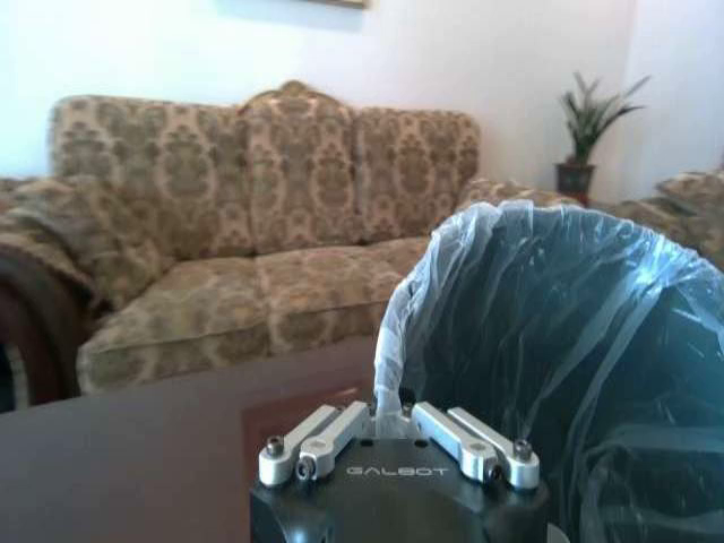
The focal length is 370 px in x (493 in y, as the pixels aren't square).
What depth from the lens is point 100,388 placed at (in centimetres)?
103.2

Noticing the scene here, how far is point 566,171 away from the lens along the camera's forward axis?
2.53 m

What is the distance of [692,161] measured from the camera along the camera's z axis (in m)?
2.56

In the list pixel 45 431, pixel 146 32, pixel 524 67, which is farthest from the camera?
pixel 524 67

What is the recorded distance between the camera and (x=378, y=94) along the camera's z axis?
2.16 m

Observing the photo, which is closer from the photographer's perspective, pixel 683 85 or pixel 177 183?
pixel 177 183

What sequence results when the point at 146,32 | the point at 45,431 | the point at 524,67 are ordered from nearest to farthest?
the point at 45,431
the point at 146,32
the point at 524,67

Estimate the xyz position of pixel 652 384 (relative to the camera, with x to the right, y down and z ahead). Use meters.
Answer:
(0.210, 0.060, 0.265)

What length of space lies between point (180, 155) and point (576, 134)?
96.35 inches

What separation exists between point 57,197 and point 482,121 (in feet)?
7.36

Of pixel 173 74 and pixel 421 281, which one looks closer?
pixel 421 281

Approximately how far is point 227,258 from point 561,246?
1555 millimetres

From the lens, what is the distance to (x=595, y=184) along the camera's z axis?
9.560 ft

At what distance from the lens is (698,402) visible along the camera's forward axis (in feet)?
0.81

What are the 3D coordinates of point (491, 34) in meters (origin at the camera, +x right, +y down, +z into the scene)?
(0.813, -1.152, 2.345)

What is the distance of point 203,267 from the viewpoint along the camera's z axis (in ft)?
4.97

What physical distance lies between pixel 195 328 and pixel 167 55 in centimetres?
117.1

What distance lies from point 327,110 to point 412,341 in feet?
5.58

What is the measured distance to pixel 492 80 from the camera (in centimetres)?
241.6

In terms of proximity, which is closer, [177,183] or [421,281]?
[421,281]

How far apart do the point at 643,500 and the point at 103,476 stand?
68.2 centimetres

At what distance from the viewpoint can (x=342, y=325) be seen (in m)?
1.27

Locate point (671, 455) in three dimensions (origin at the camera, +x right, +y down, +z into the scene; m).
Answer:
(0.220, 0.097, 0.260)
